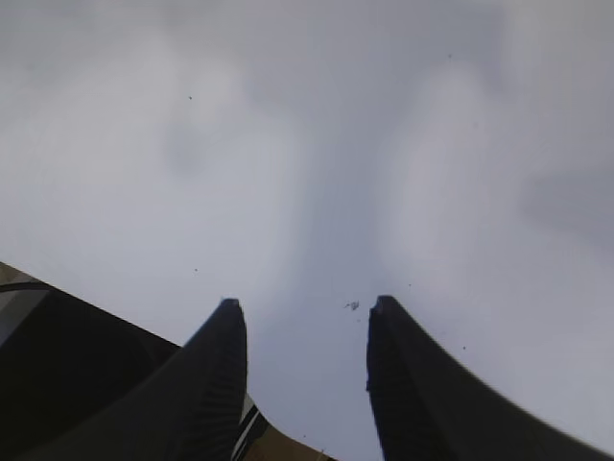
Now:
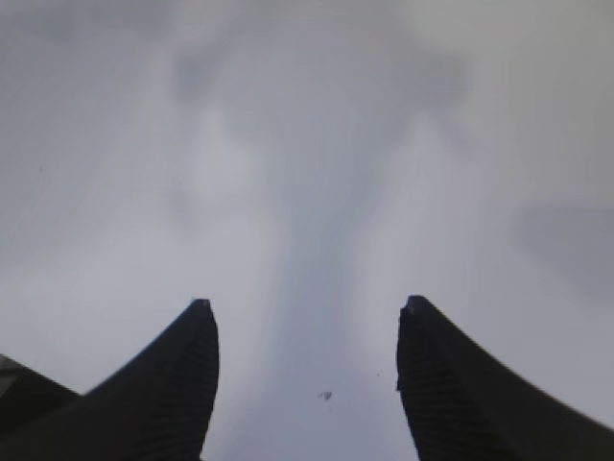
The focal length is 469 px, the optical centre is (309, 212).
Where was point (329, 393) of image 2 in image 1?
[356, 303]
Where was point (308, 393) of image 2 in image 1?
[333, 299]
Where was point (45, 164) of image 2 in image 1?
[31, 48]
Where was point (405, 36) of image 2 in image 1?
out of view
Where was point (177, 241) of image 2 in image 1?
[185, 135]
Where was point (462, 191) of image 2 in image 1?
[519, 67]
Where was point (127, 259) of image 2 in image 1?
[131, 157]
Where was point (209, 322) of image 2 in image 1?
on the gripper
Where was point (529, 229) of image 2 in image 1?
[597, 112]
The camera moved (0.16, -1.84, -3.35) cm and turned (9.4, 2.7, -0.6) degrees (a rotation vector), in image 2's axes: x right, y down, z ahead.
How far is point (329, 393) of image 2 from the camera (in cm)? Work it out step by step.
In image 1: (356, 303)
Lens distortion: small
Corrected for the turn = (356, 303) rotated by (-9.4, -2.7, 0.6) degrees = (334, 386)
Parallax in y = 386 - 393 = -7 px, too small to triangulate
Depth by eye ~ 29.5 cm
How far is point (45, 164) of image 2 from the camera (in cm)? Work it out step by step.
In image 1: (31, 48)
Lens distortion: small
Corrected for the turn = (31, 48) rotated by (-9.4, -2.7, 0.6) degrees = (15, 124)
Parallax in y = 124 - 164 = -40 px
Pixels from centre = 124 - 212 = -88 px
Depth = (focal length * move down - pixels from centre * move ahead) / parallax = (469 * (-1.84) - (-88) * (-3.35)) / (-40) = (-862.96 - 294.8) / (-40) = -1157.76 / (-40) = 28.9 cm
